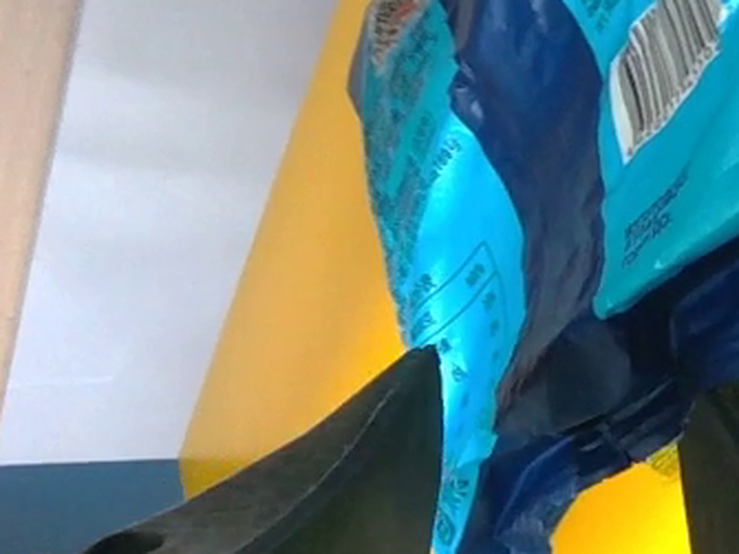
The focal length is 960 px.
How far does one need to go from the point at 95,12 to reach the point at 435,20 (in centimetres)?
41.4

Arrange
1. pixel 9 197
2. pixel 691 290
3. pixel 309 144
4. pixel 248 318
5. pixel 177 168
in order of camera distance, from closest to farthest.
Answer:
pixel 691 290 < pixel 9 197 < pixel 309 144 < pixel 248 318 < pixel 177 168

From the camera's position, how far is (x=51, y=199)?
0.710 meters

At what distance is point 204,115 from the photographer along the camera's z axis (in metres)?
0.663

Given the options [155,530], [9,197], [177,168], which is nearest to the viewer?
[155,530]

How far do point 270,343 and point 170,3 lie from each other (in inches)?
9.98

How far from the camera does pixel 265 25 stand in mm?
607

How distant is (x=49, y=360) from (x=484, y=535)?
76.8 cm

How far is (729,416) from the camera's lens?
0.105 metres

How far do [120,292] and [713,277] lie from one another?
73.4 cm

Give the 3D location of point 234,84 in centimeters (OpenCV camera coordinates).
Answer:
(-8.4, -12.5, 64.4)

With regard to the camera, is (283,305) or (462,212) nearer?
(462,212)

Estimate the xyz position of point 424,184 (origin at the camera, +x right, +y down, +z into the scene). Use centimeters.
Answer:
(1.2, -1.9, 20.0)

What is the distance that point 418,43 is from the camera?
218 mm

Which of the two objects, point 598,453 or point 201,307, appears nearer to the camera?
point 598,453

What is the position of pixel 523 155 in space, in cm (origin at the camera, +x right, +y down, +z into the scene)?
(2.8, -2.2, 16.9)

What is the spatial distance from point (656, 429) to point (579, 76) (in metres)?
0.057

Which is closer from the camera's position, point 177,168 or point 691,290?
point 691,290

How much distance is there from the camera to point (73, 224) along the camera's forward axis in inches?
28.99

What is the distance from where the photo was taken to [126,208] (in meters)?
0.730

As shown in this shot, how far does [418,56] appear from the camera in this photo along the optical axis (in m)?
0.217

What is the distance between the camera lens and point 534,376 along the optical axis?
149 mm
